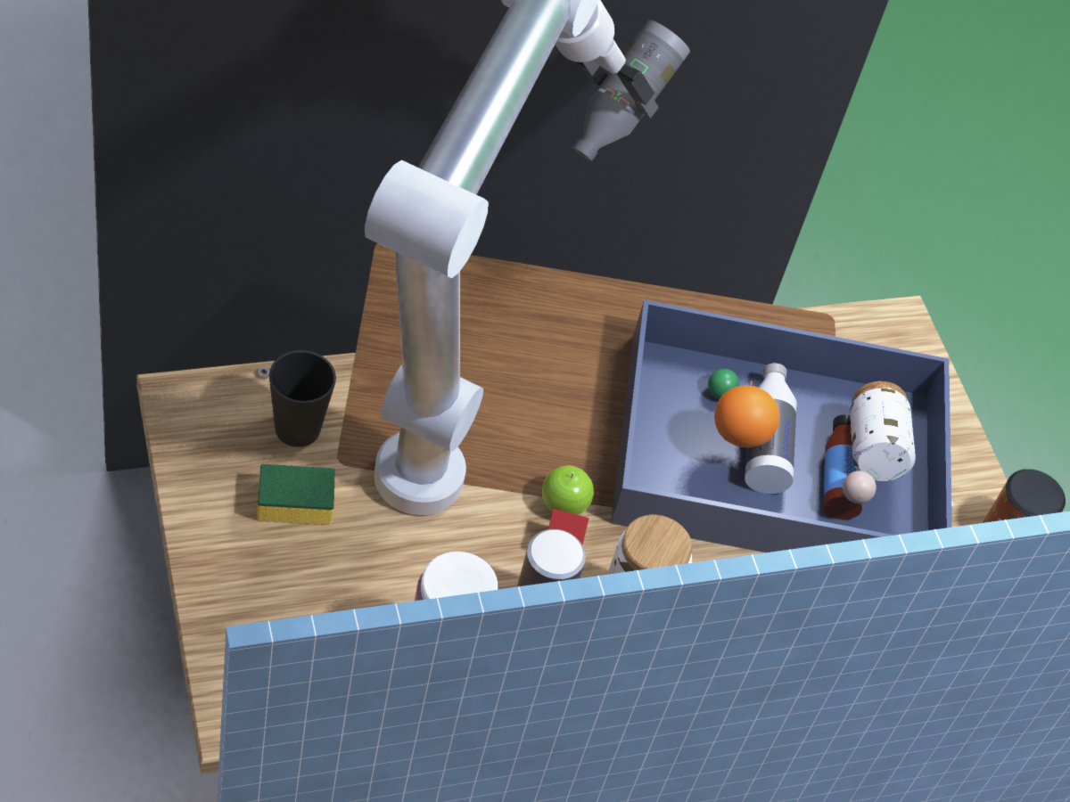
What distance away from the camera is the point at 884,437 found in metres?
2.34

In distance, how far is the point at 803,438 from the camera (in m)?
2.47

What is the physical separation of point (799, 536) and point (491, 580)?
42.8 cm

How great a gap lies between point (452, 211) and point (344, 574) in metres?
0.60

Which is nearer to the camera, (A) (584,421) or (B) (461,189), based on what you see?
(B) (461,189)

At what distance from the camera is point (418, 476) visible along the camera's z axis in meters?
2.29

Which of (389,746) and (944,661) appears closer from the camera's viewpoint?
(389,746)

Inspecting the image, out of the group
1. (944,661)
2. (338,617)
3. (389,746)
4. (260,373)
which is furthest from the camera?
(260,373)

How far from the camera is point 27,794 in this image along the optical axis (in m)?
2.75

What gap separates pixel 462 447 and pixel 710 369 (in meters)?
0.36

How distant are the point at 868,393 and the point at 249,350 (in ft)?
3.31

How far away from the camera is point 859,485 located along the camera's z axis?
7.659ft

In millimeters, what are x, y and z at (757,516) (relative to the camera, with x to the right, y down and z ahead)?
(263, 137, 2304)

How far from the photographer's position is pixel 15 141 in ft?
11.51

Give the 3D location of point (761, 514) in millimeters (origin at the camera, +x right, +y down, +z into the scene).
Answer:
(267, 134, 2300)

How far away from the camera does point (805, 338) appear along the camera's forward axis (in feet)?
8.17

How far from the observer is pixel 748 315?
8.503 feet

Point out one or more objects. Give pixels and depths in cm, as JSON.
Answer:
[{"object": "bottle", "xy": [839, 470], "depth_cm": 239.2}]
